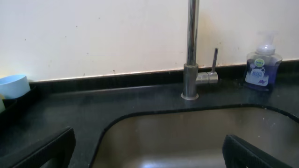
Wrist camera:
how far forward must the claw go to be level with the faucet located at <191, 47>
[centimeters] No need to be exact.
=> It's 31 cm.
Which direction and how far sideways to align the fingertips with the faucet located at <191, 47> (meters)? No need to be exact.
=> Should be 0.08 m to the right.
